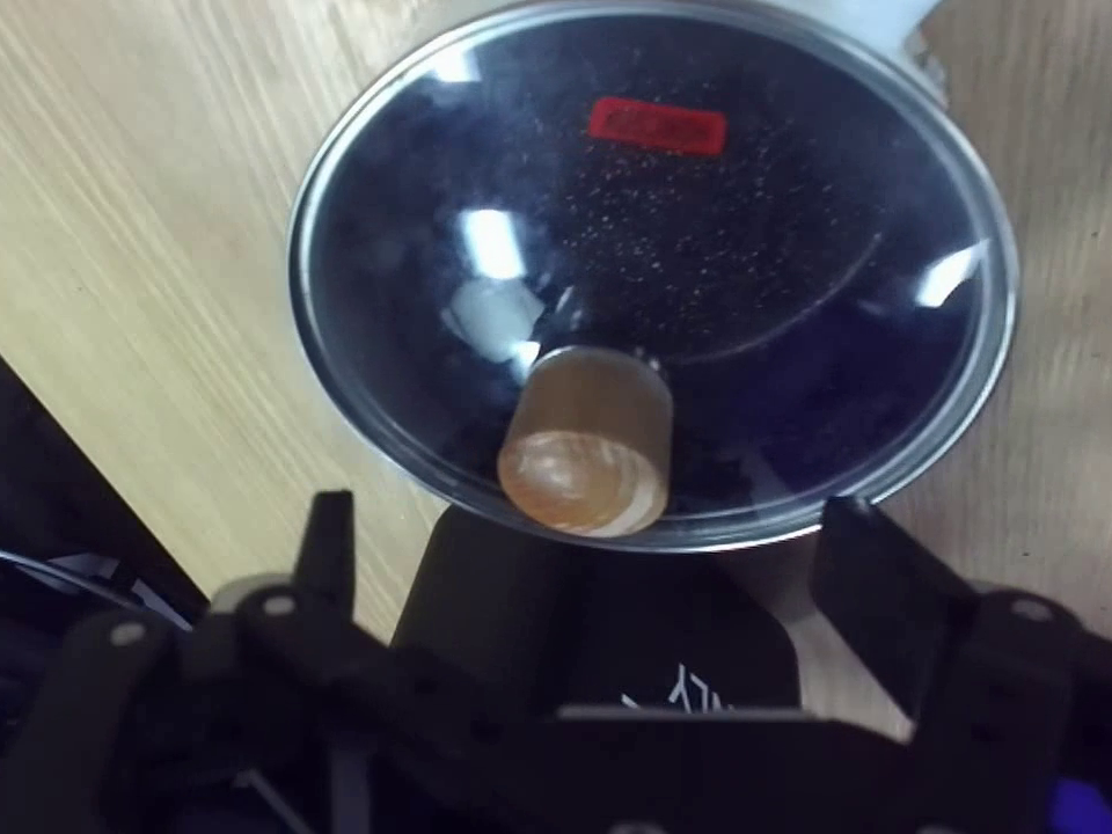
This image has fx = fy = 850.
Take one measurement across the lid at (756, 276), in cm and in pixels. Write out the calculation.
Actual size ≈ 16.2 cm
Endpoints: (292, 270), (1013, 280)
Apparent size = √((1013 − 292)² + (280 − 270)²) = 721 px
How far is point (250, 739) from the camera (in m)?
0.12
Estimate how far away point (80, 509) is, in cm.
206.9
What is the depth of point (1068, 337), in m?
0.27
